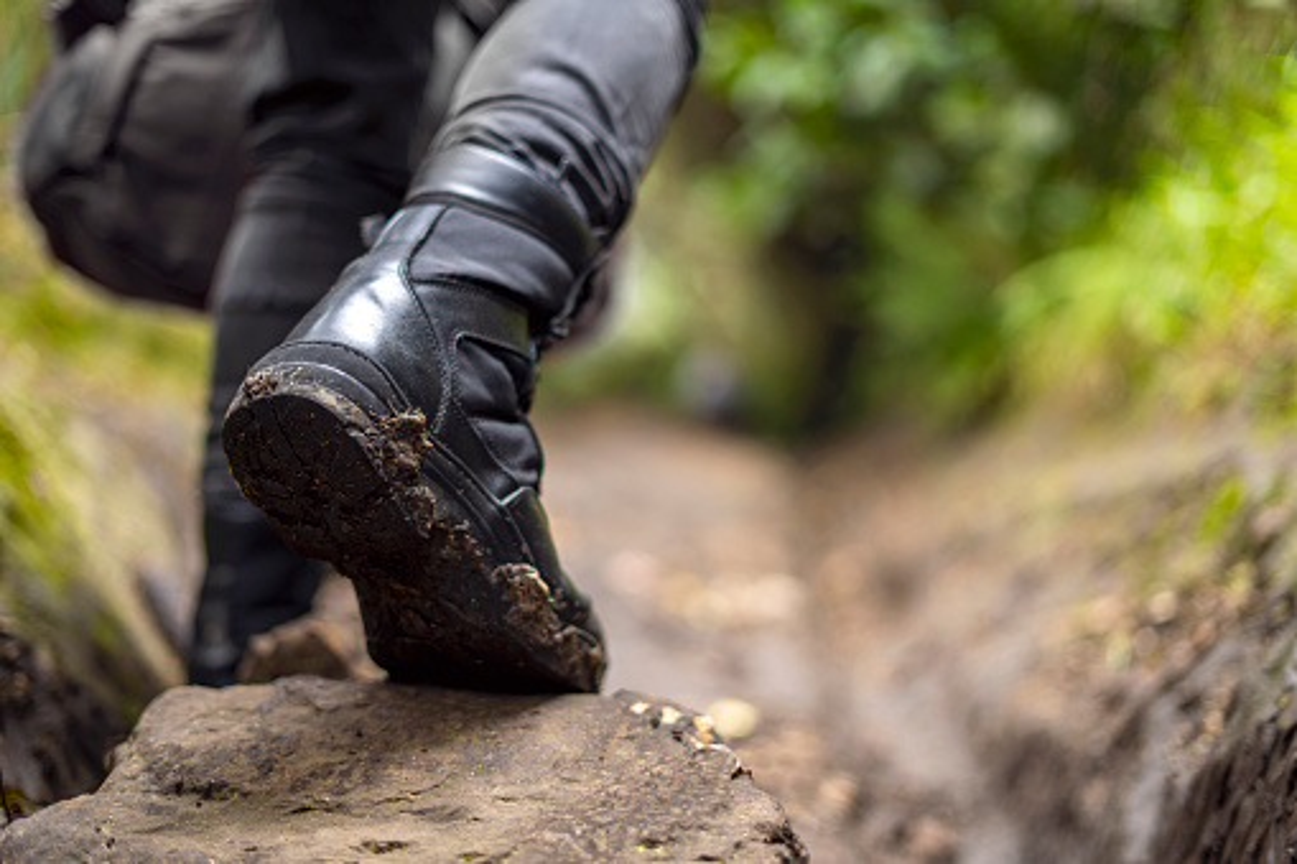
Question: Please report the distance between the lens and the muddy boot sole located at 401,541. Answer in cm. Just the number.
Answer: 79.0

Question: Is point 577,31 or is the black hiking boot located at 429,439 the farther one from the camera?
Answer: point 577,31

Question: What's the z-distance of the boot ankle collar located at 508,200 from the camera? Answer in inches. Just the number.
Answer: 34.0

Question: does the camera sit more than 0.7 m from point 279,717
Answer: Yes

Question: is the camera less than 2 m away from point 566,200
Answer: Yes

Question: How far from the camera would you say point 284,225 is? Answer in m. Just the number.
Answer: 1.002

